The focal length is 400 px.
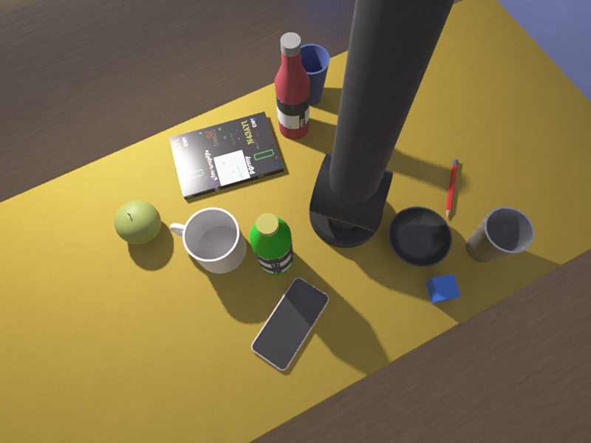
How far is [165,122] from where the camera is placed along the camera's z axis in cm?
124.2

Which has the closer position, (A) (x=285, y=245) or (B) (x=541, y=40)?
(A) (x=285, y=245)

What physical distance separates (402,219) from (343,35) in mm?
813

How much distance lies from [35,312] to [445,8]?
75.8cm

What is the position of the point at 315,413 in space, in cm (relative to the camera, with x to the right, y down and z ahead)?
(6.4, 63.0, 132.2)

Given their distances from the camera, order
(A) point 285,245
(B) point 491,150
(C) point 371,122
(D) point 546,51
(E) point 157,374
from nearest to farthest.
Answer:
(C) point 371,122 → (A) point 285,245 → (E) point 157,374 → (B) point 491,150 → (D) point 546,51

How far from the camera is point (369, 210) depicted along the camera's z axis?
0.60 metres

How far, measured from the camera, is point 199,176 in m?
0.77

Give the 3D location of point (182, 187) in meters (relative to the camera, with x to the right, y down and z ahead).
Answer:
(-0.211, -0.063, 0.758)

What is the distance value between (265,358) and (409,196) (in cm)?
39.0

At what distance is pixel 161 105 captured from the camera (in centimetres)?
117.2

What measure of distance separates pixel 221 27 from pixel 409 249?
29.31 inches

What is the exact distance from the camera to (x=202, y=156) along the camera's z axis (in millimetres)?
780

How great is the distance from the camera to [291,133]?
78.2 centimetres

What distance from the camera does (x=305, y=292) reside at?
0.69 metres

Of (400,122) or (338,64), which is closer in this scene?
(400,122)

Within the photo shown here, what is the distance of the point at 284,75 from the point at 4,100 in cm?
70.2

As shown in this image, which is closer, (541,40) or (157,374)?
(157,374)

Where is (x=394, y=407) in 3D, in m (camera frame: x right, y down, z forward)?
(0.323, 0.611, 1.324)

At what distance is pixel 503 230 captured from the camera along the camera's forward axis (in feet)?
2.25

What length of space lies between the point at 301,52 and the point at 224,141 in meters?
0.22

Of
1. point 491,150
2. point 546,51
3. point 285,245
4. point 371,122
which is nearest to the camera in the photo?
point 371,122

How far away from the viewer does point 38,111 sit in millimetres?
993
